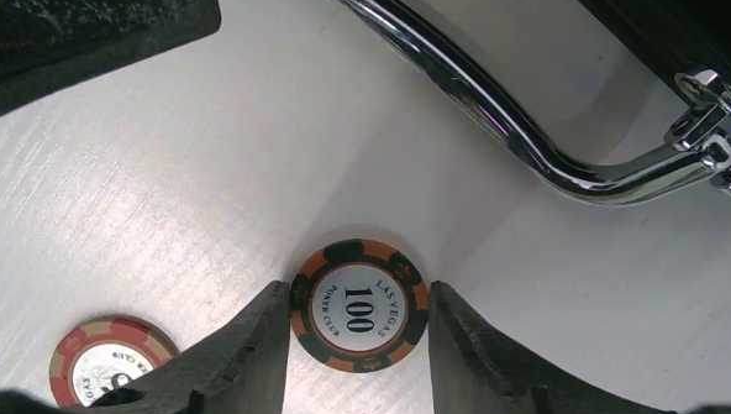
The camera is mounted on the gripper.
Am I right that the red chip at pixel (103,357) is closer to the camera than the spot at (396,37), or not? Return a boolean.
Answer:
False
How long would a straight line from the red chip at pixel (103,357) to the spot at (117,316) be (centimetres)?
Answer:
Approximately 1.3 centimetres.
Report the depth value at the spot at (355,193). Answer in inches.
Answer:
Approximately 5.8 inches.
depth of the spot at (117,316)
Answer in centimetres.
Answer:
Approximately 15.5 centimetres.
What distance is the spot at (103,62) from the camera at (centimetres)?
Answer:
Approximately 7.5 centimetres.
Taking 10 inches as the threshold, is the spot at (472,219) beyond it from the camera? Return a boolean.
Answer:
False
